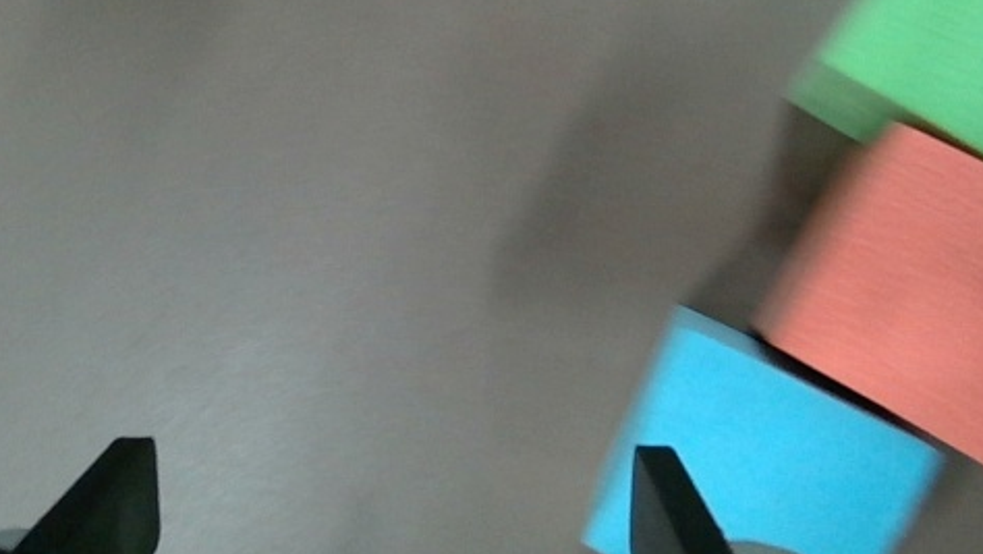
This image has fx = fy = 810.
Compared with the jaws, the blue block seen at (768, 476) is off to the right.
